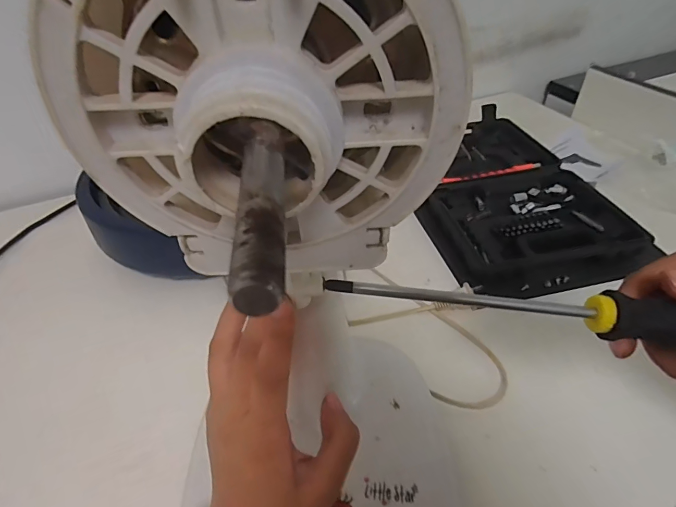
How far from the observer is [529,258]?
1.483 ft

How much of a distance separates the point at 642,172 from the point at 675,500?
0.484 m

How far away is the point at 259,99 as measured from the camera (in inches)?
3.28

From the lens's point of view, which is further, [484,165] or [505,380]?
[484,165]

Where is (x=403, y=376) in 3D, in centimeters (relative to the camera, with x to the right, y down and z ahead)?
(5.4, 10.2, 34.0)

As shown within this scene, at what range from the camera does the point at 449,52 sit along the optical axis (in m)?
0.095

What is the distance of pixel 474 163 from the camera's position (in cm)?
64.5

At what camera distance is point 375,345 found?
36.8 cm

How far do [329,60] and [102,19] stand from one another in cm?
5.2

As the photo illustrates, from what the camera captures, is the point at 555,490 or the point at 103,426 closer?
the point at 555,490

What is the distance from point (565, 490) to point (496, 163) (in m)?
0.460

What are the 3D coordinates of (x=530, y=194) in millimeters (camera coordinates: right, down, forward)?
(258, -79, 556)

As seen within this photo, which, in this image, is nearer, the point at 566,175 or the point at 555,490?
the point at 555,490

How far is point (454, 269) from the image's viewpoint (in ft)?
1.586

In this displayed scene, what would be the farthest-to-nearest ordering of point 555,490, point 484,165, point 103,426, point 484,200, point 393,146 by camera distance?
1. point 484,165
2. point 484,200
3. point 103,426
4. point 555,490
5. point 393,146

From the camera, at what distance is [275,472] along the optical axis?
7.79 inches

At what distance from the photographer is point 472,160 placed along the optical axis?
2.121 feet

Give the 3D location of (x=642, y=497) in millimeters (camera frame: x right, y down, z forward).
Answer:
(228, 183, 311)

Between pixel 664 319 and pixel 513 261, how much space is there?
277 mm

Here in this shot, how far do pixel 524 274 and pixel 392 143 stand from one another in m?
0.390

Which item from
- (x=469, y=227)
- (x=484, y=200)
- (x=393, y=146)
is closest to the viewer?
(x=393, y=146)

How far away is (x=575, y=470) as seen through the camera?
0.322 m

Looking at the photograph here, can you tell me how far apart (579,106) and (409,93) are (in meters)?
0.821
